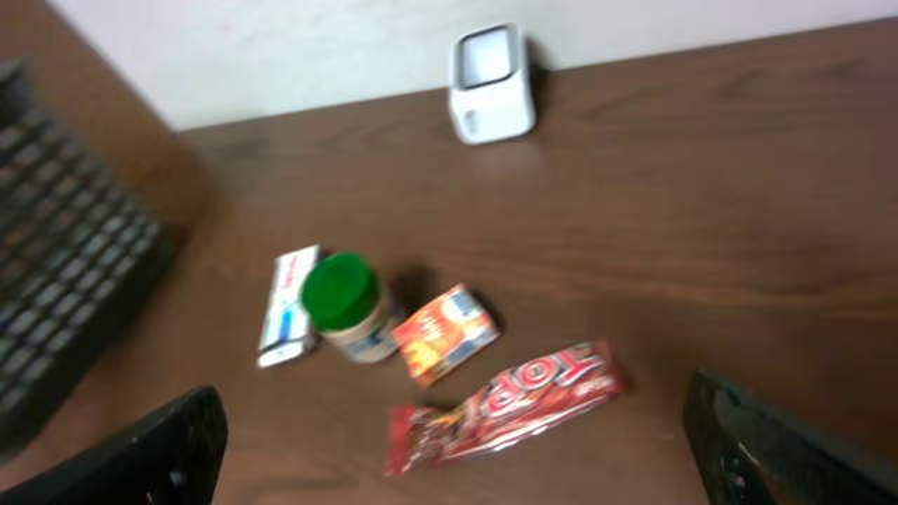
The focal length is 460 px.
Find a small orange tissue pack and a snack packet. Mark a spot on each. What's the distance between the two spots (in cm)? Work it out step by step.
Small orange tissue pack: at (451, 330), depth ≈ 36.2 cm
Snack packet: at (543, 392), depth ≈ 31.0 cm
Gap in the image plane ≈ 7.1 cm
Depth gap = 36.2 − 31.0 = 5.2 cm
Total distance = √(gap in the image plane² + depth gap²) = √(7.1² + 5.2²) = 8.8 cm
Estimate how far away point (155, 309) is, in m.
0.590
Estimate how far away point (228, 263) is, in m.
0.592
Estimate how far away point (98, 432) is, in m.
0.486
